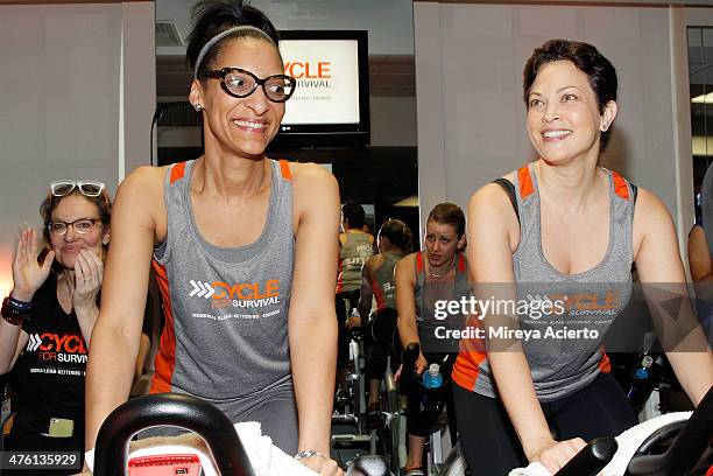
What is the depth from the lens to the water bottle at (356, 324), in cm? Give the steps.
Opposite edges: (354, 307), (354, 360)
Real size across the line of sight ≈ 26.6 cm
Size in pixels = 360 - 307 = 53 px
Focal length ≈ 990 px
Depth = focal length * real size / size in pixels = 990 * 26.6 / 53 = 496.9 cm
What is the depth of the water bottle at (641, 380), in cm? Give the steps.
Opposite edges: (650, 355), (636, 413)
Real size across the line of sight ≈ 27.1 cm
Size in pixels = sqrt((650 - 636)^2 + (413 - 355)^2) = 60 px
Depth = focal length * real size / size in pixels = 990 * 27.1 / 60 = 447.1 cm
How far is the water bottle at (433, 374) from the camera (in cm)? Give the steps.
Opposite edges: (432, 363), (432, 389)
Real size across the line of sight ≈ 11.3 cm
Size in pixels = 389 - 363 = 26 px
Depth = focal length * real size / size in pixels = 990 * 11.3 / 26 = 430.3 cm
